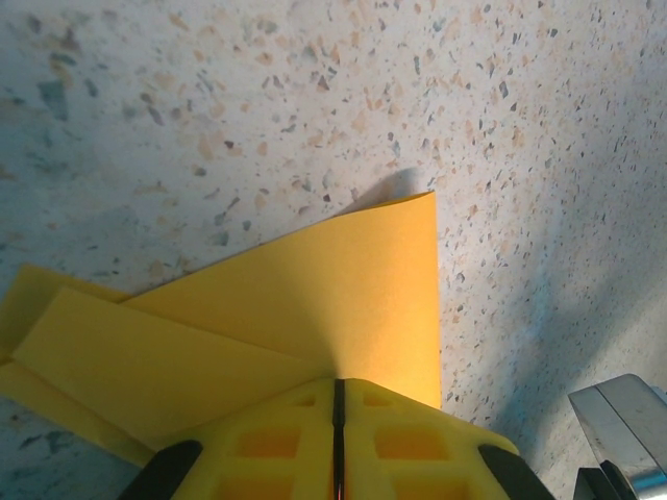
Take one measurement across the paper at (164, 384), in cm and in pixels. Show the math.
Actual span ≈ 2.1 cm
Edges: (146, 445), (183, 326)
Apparent span = √((183 - 146)² + (445 - 326)²) = 125 px
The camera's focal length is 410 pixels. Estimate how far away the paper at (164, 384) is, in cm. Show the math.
Depth = focal length · actual span / apparent span = 410 · 2.1 / 125 = 6.9 cm
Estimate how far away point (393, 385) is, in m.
0.10
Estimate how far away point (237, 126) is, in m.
0.06
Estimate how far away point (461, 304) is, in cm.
12.1
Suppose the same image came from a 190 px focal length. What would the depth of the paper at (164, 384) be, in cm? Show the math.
Depth = focal length · actual span / apparent span = 190 · 2.1 / 125 = 3.2 cm
